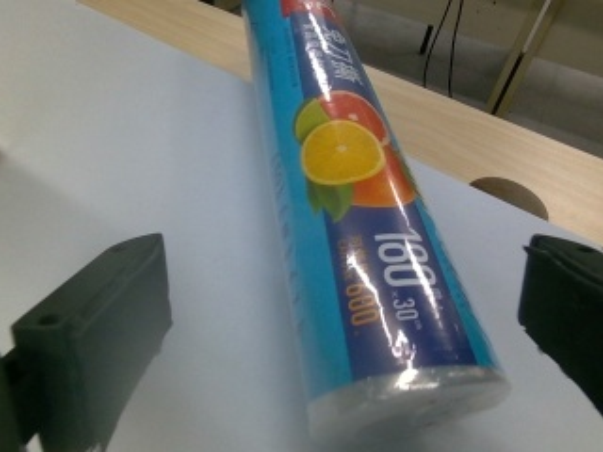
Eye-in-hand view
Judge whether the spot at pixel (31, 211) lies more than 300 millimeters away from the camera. no
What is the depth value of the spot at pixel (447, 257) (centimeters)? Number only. 12.7
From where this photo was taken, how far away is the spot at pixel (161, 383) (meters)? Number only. 0.148
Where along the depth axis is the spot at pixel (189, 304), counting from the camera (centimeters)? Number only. 16.8
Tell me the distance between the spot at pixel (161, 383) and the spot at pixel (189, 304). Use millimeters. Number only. 32
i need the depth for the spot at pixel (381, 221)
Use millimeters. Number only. 124
